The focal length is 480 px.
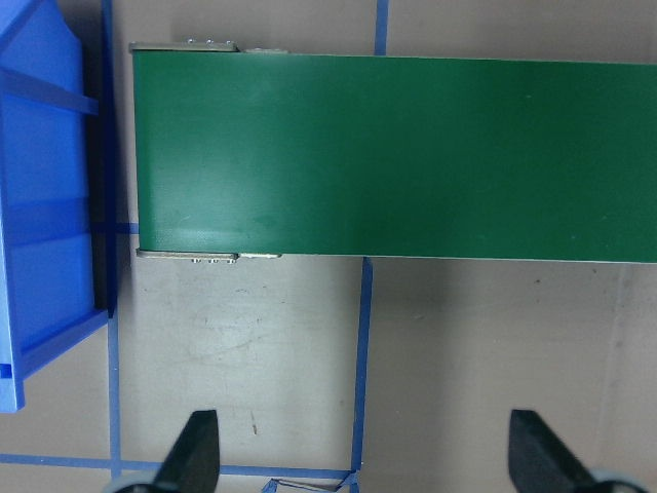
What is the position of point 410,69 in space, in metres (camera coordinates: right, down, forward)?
(0.056, -0.135, 0.365)

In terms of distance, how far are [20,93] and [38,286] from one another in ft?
0.467

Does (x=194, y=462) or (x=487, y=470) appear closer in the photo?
(x=194, y=462)

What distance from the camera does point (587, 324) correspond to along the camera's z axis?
0.465 m

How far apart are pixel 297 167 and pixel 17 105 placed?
0.201 meters

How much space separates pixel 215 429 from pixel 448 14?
1.303ft

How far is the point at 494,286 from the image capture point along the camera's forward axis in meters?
0.459

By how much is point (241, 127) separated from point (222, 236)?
0.087m

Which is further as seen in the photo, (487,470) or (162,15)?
(487,470)

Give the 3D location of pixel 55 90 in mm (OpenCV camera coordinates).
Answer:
(-220, -122, 374)

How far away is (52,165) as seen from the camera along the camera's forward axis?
0.386 metres

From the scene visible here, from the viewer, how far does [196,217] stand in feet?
1.254

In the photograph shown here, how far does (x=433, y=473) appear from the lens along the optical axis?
49.4cm

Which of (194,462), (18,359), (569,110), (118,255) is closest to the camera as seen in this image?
(194,462)

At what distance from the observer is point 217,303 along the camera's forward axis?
0.464 metres

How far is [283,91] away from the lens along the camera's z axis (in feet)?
1.204

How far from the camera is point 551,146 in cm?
37.3

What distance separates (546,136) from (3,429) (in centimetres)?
58.7

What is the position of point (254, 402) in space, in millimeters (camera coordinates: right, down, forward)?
(-83, 156, 481)

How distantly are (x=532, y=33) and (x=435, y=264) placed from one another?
220 millimetres

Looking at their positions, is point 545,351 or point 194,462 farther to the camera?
point 545,351

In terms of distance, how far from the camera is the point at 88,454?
49.2cm

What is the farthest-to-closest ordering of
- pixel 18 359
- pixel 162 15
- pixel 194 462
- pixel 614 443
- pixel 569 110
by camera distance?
1. pixel 614 443
2. pixel 162 15
3. pixel 569 110
4. pixel 18 359
5. pixel 194 462
